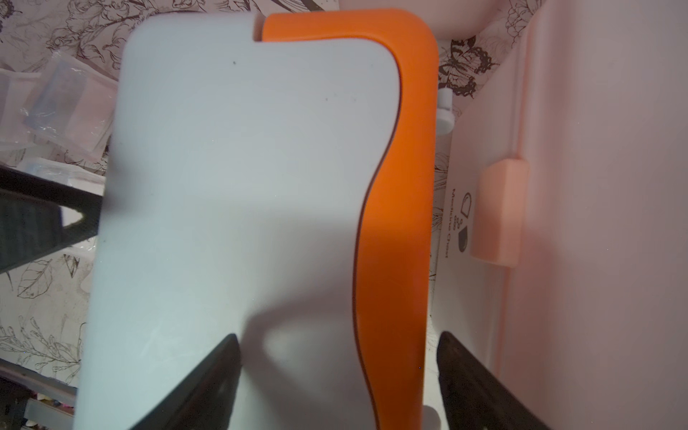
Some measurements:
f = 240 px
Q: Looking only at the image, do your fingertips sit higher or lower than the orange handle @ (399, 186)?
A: lower
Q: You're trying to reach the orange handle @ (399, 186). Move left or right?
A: right
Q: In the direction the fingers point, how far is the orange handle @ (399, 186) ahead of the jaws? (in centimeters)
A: 2.3 centimeters
